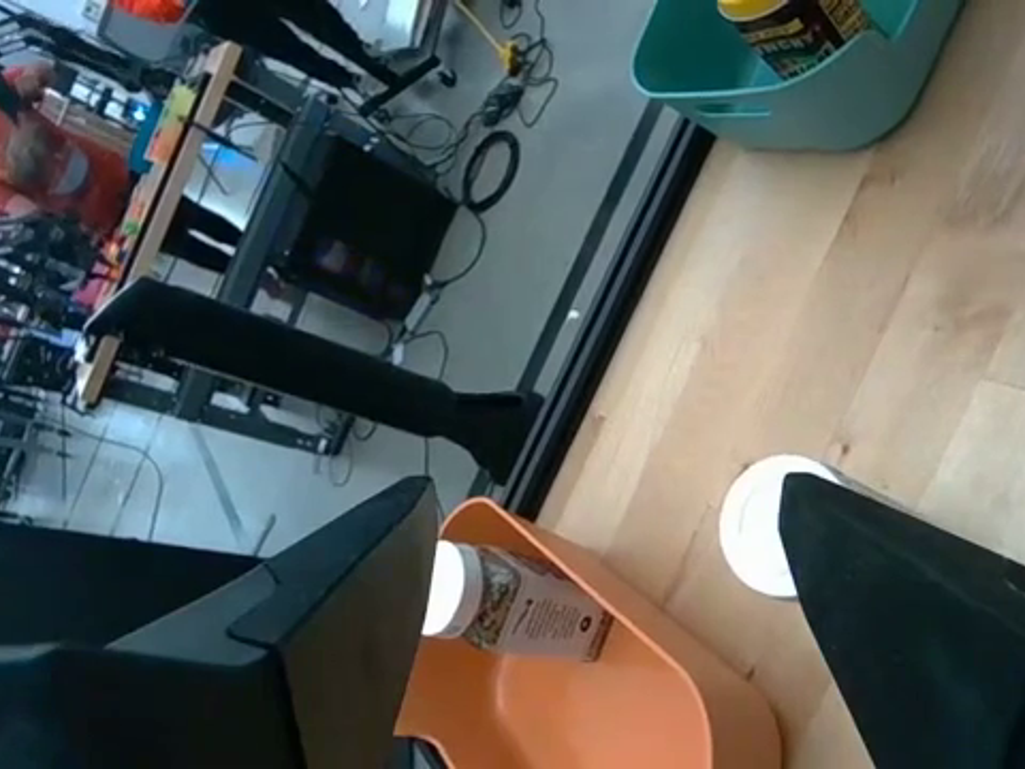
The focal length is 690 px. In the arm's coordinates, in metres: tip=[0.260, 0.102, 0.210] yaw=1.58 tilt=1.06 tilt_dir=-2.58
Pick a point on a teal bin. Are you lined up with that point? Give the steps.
Teal bin: at (831, 110)
Spot straight below the gripper: (983, 650)
Offset right in the image ≈ 0.013 m (as if seen from straight overhead; perspective puts the point's pixel left of the landing spot)
Offset up in the image ≈ 0.234 m
Image right, in the arm's axes = (cos(yaw), sin(yaw)) = (cos(1.58), sin(1.58)) = (-0.009, 1.000)
Image up, in the arm's axes = (-sin(yaw), cos(yaw)) = (-1.000, -0.009)
Move = offset right × image right + offset up × image up = 0.013 × (-0.009, 1.000) + 0.234 × (-1.000, -0.009) = (-0.234, 0.011) m
New position = tip + move = (0.260, 0.102) + (-0.234, 0.011) = (0.026, 0.113) m
Length of the move = √((-0.234)² + 0.011²) = 0.234 m
Lined up (within 0.02 m)? 0.234 ≥ 0.02, so no
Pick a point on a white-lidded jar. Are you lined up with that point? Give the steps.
White-lidded jar: at (502, 605)
Spot straight below the gripper: (983, 650)
Offset right in the image ≈ -0.179 m
Offset up in the image ≈ 0.030 m
Image right, in the arm's axes = (cos(yaw), sin(yaw)) = (cos(1.58), sin(1.58)) = (-0.009, 1.000)
Image up, in the arm's axes = (-sin(yaw), cos(yaw)) = (-1.000, -0.009)
Move = offset right × image right + offset up × image up = -0.179 × (-0.009, 1.000) + 0.030 × (-1.000, -0.009) = (-0.028, -0.179) m
New position = tip + move = (0.260, 0.102) + (-0.028, -0.179) = (0.232, -0.077) m
Length of the move = √((-0.028)² + (-0.179)²) = 0.181 m
Lined up (within 0.02 m)? 0.181 ≥ 0.02, so no
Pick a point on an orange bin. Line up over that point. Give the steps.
Orange bin: at (645, 708)
Spot straight below the gripper: (983, 650)
Offset right in the image ≈ -0.158 m
Offset up in the image ≈ -0.013 m
Image right, in the arm's axes = (cos(yaw), sin(yaw)) = (cos(1.58), sin(1.58)) = (-0.009, 1.000)
Image up, in the arm's axes = (-sin(yaw), cos(yaw)) = (-1.000, -0.009)
Move = offset right × image right + offset up × image up = -0.158 × (-0.009, 1.000) + (-0.013) × (-1.000, -0.009) = (0.014, -0.158) m
New position = tip + move = (0.260, 0.102) + (0.014, -0.158) = (0.274, -0.056) m
Length of the move = √(0.014² + (-0.158)²) = 0.159 m
Lined up already (within 0.02 m)? 0.159 ≥ 0.02, so no
